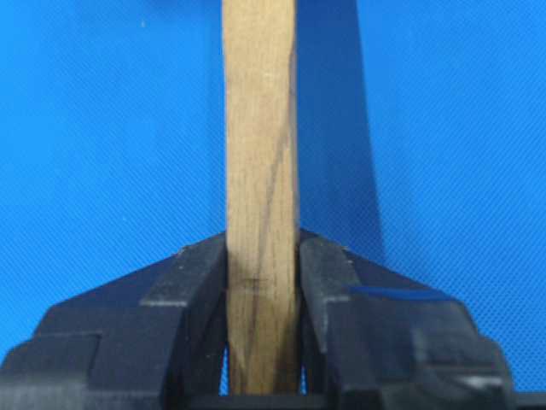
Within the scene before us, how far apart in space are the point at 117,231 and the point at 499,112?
0.414ft

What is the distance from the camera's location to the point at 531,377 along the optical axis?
0.16 meters

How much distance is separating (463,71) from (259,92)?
0.250 feet

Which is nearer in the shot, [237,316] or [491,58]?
[237,316]

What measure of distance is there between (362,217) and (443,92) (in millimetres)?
47

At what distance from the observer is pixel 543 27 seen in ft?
0.57

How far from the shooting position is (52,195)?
0.19 m

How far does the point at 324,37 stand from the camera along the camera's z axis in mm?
183

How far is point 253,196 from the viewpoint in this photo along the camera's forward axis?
0.13 metres

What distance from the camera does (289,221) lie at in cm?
13.2

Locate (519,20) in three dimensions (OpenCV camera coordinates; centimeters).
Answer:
(7.9, -6.1, 17.6)

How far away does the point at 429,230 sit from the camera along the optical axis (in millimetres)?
168

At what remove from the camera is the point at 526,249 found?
0.16 meters

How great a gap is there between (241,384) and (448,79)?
0.11 meters

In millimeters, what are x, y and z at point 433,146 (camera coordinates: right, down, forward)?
(51, -21, 172)

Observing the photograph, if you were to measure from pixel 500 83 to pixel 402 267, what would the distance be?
2.57 inches

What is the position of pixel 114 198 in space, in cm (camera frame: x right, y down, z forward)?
(-5.1, -0.5, 18.2)

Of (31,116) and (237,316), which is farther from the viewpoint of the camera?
(31,116)

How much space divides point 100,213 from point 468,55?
12.9cm

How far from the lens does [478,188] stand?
0.17 metres

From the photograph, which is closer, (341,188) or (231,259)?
(231,259)
